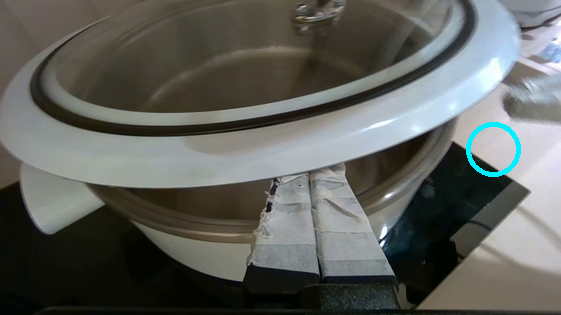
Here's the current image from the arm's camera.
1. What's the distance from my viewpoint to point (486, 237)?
Approximately 0.263 meters.
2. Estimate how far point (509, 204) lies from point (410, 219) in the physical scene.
Approximately 0.102 meters.
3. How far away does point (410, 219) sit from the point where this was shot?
Approximately 0.279 meters.
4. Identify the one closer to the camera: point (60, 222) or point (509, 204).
Point (60, 222).
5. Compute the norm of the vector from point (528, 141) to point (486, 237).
Approximately 0.155 meters.
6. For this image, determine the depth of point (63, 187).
Approximately 0.195 meters.
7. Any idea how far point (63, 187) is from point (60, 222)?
Approximately 0.024 meters.
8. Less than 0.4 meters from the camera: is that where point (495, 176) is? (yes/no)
Yes.
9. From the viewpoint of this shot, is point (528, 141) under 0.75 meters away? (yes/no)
Yes.
